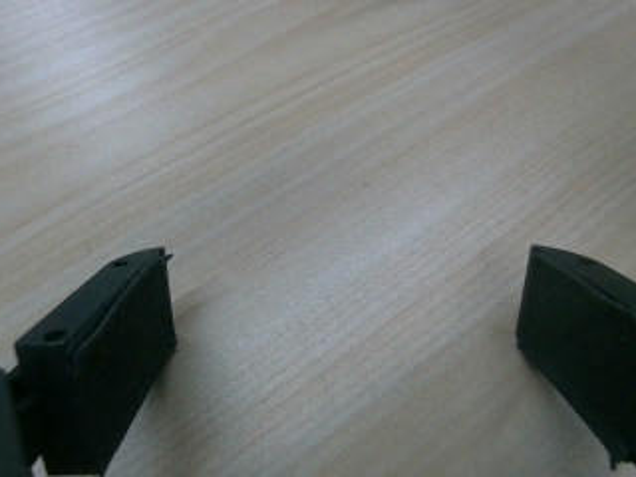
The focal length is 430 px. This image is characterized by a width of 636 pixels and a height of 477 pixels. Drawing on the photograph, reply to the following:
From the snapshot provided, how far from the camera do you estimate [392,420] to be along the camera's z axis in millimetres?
94

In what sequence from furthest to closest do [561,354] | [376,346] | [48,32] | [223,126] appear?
[48,32]
[223,126]
[376,346]
[561,354]

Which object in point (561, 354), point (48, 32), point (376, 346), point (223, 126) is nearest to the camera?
point (561, 354)

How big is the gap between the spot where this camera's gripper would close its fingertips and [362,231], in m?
0.010

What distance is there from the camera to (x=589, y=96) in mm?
142

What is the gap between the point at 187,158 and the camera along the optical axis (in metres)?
0.126

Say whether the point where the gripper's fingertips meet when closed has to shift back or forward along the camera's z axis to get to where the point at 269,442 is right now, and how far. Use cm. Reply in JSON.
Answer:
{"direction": "back", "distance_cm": 2.2}

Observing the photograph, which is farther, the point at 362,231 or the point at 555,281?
the point at 362,231

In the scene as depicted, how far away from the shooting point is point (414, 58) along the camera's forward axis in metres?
0.150

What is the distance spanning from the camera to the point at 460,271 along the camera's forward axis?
11.1cm

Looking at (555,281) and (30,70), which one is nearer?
(555,281)

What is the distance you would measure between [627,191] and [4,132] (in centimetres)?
18.6

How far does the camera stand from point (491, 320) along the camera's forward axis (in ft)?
0.344

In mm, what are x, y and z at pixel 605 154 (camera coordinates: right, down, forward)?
(87, -26, 131)

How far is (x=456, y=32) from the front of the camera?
157mm

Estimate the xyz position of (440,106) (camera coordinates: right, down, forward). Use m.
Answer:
(0.039, -0.043, 0.139)

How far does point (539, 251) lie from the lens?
86 millimetres

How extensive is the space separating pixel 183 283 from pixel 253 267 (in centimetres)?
1.8

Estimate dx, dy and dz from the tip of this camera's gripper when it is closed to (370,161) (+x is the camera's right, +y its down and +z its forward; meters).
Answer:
(0.007, -0.029, 0.015)

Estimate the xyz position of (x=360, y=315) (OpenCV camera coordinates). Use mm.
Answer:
(10, 19, 105)

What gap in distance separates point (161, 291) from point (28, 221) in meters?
0.064

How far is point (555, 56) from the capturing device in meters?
0.152

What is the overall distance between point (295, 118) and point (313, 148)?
1.3cm

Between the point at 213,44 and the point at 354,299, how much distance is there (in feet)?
0.346

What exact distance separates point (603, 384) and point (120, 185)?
0.121m

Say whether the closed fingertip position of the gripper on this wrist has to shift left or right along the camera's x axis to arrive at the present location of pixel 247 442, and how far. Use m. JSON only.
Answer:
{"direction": "left", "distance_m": 0.023}

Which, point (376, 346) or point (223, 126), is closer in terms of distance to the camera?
point (376, 346)
